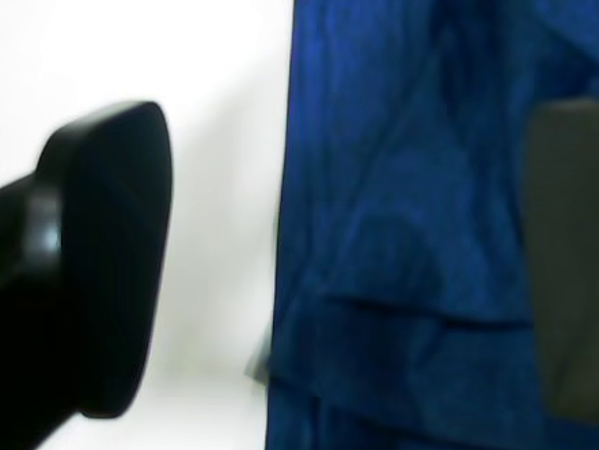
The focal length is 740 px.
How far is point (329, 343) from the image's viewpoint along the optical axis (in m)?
0.163

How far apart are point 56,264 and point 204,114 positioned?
0.102 metres

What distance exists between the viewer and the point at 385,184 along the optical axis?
164 millimetres

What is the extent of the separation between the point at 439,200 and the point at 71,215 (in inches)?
3.83

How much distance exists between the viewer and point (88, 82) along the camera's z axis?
0.180m

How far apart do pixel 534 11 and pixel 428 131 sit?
36mm

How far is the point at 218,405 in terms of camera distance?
175 mm

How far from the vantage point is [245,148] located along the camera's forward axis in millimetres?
177

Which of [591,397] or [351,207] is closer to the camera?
[591,397]

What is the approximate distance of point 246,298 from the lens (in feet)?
0.578

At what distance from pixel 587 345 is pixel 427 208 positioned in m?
0.083

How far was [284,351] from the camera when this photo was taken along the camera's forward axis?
16.4 centimetres

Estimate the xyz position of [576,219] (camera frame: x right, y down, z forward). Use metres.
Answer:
(0.033, -0.001, 0.086)

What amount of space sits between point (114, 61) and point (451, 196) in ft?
0.282

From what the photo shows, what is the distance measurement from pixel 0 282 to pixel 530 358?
0.120 meters

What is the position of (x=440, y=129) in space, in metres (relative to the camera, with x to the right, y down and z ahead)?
(0.033, -0.022, 0.166)

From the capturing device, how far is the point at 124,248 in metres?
0.097

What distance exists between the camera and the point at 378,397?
16.3 centimetres

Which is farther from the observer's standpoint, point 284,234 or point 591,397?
point 284,234

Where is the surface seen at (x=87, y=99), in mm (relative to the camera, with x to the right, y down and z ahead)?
(-49, -30, 180)
